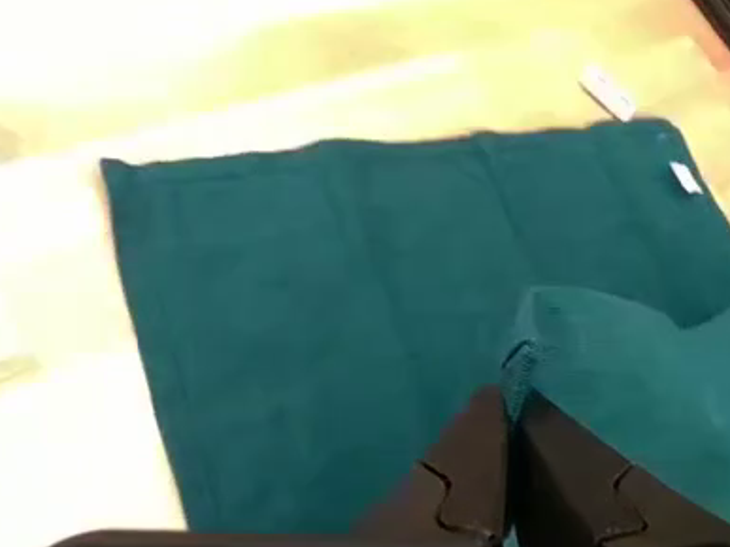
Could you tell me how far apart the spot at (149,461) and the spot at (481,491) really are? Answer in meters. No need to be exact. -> 0.22m.
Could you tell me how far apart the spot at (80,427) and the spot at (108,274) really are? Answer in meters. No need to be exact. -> 0.07m.
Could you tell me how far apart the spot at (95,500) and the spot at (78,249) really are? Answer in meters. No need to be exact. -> 0.11m.
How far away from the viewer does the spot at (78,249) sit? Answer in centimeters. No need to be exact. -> 28cm.
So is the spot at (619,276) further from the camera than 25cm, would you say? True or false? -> True.
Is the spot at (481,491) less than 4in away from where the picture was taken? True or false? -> True.
